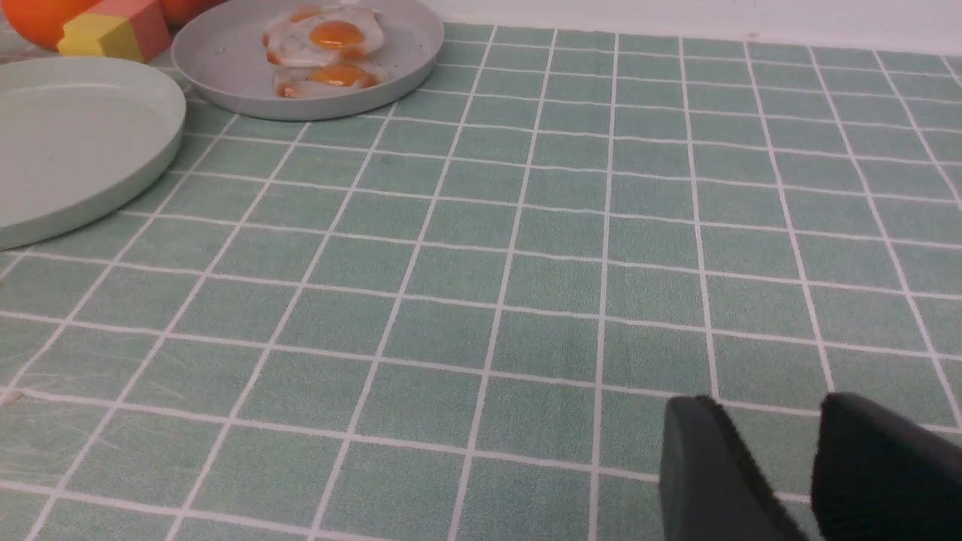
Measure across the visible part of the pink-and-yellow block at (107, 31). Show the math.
Physical size ≈ 7.2 cm
Edges: (64, 31), (168, 31)
Size in the image = 168 - 64 = 104 px
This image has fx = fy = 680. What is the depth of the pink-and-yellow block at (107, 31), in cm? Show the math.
Depth = focal length × physical size / size in the image = 680 × 7.2 / 104 = 47.1 cm
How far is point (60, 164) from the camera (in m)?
0.398
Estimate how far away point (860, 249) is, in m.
0.352
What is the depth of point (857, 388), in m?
0.286
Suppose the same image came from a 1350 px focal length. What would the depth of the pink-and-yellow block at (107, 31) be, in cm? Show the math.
Depth = focal length × physical size / size in the image = 1350 × 7.2 / 104 = 93.5 cm
